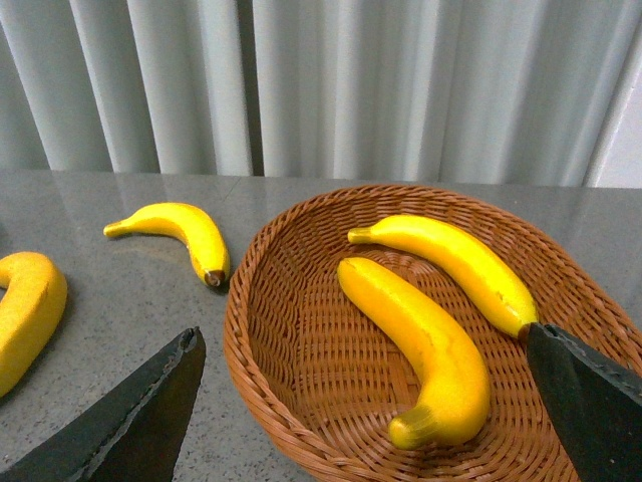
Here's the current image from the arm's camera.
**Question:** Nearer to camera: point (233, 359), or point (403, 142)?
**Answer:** Point (233, 359) is closer.

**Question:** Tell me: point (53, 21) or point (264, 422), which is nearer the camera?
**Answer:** That would be point (264, 422).

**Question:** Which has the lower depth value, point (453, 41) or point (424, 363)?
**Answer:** The nearer one is point (424, 363).

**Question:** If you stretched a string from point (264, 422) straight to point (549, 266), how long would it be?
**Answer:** About 26.0 centimeters, straight-line.

